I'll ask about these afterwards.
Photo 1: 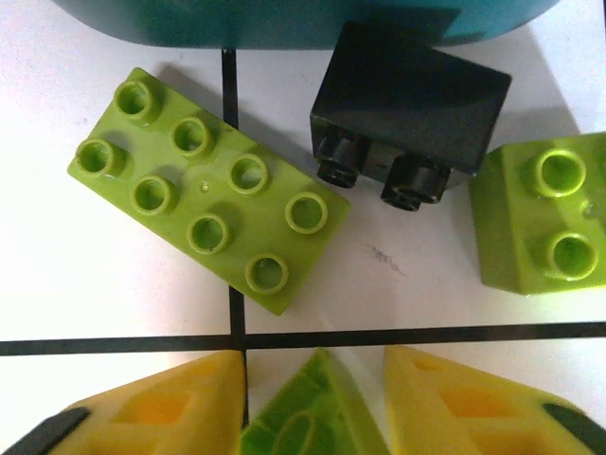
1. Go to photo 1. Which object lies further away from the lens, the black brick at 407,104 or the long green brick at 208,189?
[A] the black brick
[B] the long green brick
[B] the long green brick
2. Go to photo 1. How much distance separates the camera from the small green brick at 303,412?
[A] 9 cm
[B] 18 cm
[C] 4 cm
[A] 9 cm
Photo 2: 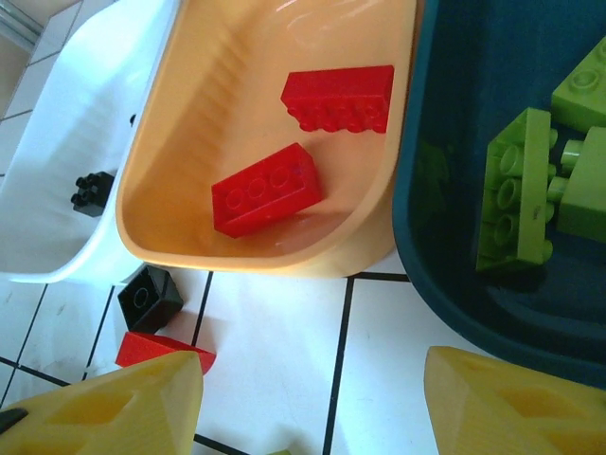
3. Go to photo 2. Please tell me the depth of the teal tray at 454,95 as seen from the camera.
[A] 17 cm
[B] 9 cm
[A] 17 cm
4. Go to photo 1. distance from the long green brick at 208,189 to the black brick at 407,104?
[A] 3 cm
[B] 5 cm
[B] 5 cm
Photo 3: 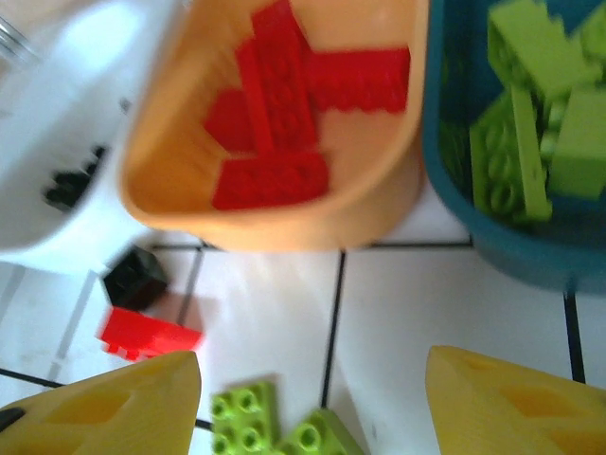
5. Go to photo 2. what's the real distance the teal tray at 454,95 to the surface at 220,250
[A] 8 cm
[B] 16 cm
[B] 16 cm
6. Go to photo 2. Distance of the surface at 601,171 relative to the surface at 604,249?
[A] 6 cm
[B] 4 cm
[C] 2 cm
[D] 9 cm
[B] 4 cm
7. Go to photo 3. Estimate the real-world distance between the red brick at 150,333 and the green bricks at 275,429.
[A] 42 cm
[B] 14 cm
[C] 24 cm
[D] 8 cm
[D] 8 cm
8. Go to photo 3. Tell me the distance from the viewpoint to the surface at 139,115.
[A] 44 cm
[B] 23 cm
[B] 23 cm
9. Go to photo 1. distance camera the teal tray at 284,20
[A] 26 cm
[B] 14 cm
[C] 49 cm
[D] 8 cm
[D] 8 cm
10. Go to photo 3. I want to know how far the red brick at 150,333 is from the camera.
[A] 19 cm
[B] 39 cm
[A] 19 cm
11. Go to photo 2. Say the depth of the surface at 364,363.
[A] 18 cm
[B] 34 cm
[A] 18 cm
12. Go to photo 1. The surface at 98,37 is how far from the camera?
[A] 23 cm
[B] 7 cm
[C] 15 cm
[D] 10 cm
[D] 10 cm
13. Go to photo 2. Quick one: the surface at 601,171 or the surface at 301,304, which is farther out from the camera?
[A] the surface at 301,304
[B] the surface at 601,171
[A] the surface at 301,304
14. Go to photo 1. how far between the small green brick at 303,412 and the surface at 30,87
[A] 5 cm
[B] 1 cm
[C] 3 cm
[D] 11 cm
[D] 11 cm
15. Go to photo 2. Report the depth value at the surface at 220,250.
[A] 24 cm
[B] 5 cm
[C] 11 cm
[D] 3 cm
[A] 24 cm
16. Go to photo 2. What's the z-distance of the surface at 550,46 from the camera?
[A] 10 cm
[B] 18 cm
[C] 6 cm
[B] 18 cm
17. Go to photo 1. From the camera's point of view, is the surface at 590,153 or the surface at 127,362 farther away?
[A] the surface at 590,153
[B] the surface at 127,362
[B] the surface at 127,362
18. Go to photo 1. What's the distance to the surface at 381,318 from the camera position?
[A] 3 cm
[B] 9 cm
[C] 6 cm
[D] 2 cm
[B] 9 cm
